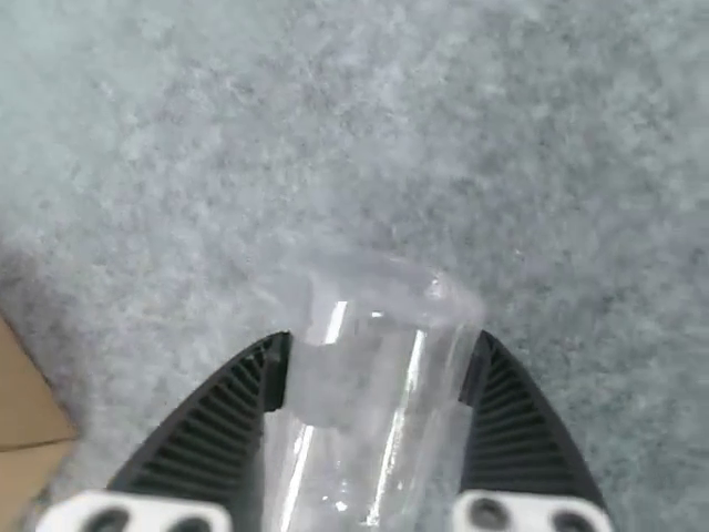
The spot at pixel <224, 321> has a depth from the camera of 7.5 in.
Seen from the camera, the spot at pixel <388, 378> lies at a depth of 5.5 in.
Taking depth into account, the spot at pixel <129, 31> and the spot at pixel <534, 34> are 7.6 in apart.
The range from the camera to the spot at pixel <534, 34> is 6.3 in.
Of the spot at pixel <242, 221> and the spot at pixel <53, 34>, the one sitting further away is the spot at pixel <53, 34>.
